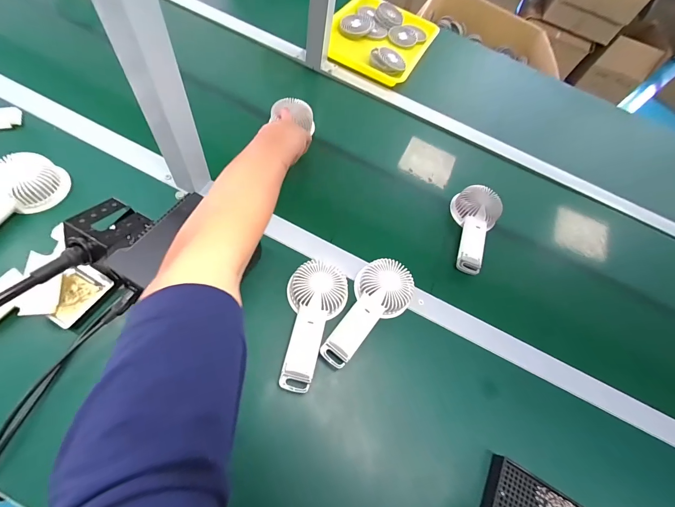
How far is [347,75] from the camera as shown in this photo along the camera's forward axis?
73.5 cm

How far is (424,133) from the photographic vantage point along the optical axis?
0.784 m

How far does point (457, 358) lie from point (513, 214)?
444 millimetres

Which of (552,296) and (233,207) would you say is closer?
(233,207)

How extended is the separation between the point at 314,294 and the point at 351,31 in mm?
751

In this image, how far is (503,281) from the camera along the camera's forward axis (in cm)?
91.9

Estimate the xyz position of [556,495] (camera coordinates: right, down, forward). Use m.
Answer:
(0.266, 0.294, 0.375)

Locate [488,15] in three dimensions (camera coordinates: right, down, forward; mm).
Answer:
(721, -1136, 1468)

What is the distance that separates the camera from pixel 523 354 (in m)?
0.481

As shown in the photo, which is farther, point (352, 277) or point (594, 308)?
point (594, 308)

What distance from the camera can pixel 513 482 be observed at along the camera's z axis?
1.239ft

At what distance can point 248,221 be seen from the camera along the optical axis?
0.955ft

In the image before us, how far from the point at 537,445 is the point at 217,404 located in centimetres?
48.4

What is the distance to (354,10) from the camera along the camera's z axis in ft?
2.826

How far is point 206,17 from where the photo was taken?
73.8 centimetres

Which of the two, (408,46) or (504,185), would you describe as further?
(408,46)

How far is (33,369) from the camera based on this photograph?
402 mm

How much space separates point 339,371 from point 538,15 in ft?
9.220

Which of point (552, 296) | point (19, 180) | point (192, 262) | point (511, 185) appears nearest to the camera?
point (192, 262)

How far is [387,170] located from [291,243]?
20.45 inches

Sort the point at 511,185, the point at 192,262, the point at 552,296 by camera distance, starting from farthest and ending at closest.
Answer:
1. the point at 552,296
2. the point at 511,185
3. the point at 192,262

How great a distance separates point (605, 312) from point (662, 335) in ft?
0.370

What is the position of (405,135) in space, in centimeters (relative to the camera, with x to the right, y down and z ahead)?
(18.2, -31.5, 82.4)
